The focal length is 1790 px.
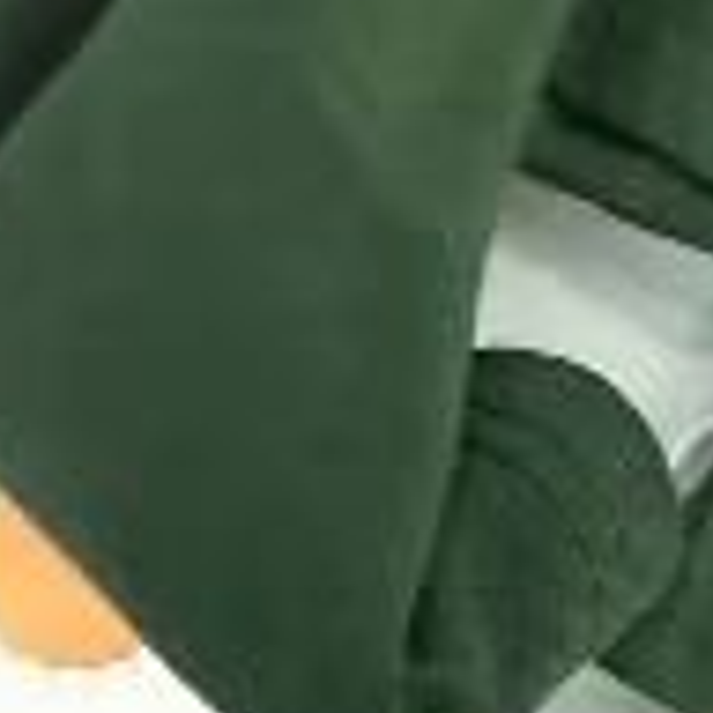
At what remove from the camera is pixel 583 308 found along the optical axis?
31.7cm

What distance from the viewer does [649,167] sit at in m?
0.305

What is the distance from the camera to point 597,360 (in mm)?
320

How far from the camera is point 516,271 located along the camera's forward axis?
12.14 inches

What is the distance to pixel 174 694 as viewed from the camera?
0.290m

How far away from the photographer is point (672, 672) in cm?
32.5

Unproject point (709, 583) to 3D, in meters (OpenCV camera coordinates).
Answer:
(0.066, 0.042, 0.328)

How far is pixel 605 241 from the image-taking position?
318mm

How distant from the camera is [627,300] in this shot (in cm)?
32.1

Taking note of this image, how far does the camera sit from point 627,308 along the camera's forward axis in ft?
1.055
